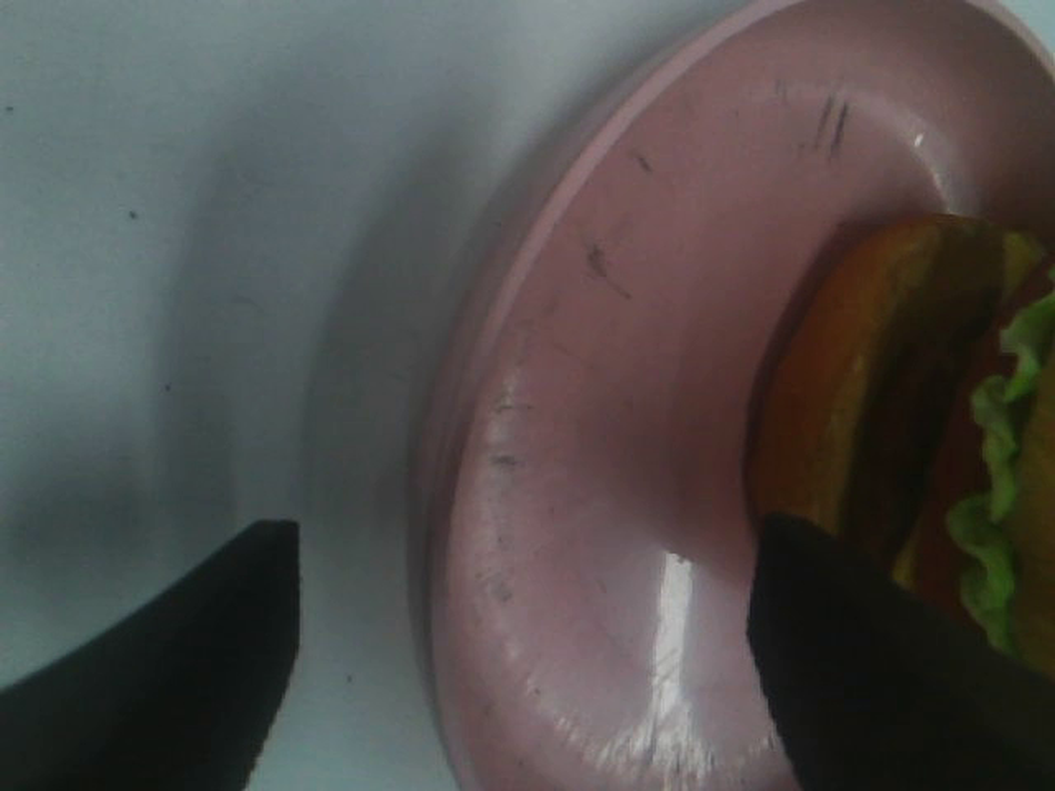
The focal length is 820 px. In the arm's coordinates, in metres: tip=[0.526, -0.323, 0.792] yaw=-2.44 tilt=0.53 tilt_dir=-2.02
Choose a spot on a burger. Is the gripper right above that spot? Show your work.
Burger: pixel (899, 414)
Going straight down, the gripper lands at: (467, 533)
Offset right in the image: about 0.087 m
Offset up in the image: about 0.015 m
Image right, in the arm's axes = (cos(yaw), sin(yaw)) = (cos(-2.44), sin(-2.44)) = (-0.764, -0.645)
Image up, in the arm's axes = (-sin(yaw), cos(yaw)) = (0.645, -0.764)
Move = offset right * image right + offset up * image up = 0.087 * (-0.764, -0.645) + 0.015 * (0.645, -0.764) = (-0.057, -0.068) m
Target = tip + move = (0.526, -0.323) + (-0.057, -0.068) = (0.469, -0.391) m
Distance to move = sqrt((-0.057)^2 + (-0.068)^2) = 0.089 m
Lined up (within 0.02 m)? 0.089 >= 0.02, so no
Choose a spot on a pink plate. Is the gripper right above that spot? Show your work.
Pink plate: pixel (610, 546)
Going straight down, the gripper lands at: (467, 533)
Offset right in the image: about 0.031 m
Offset up in the image: about -0.008 m
Image right, in the arm's axes = (cos(yaw), sin(yaw)) = (cos(-2.44), sin(-2.44)) = (-0.764, -0.645)
Image up, in the arm's axes = (-sin(yaw), cos(yaw)) = (0.645, -0.764)
Move = offset right * image right + offset up * image up = 0.031 * (-0.764, -0.645) + (-0.008) * (0.645, -0.764) = (-0.029, -0.014) m
Target = tip + move = (0.526, -0.323) + (-0.029, -0.014) = (0.497, -0.337) m
Distance to move = sqrt((-0.029)^2 + (-0.014)^2) = 0.032 m
Lined up (within 0.02 m)? 0.032 >= 0.02, so no
